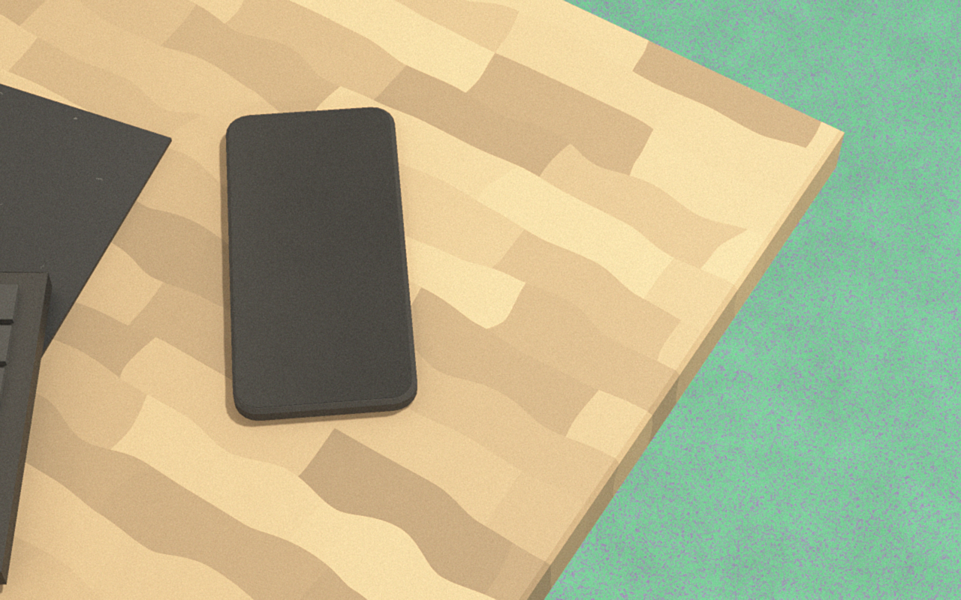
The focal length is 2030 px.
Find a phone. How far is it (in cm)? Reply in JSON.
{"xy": [317, 265], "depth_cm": 80.5}
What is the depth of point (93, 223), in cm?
82.3
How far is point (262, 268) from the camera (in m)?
0.804
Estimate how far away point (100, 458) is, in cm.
76.5
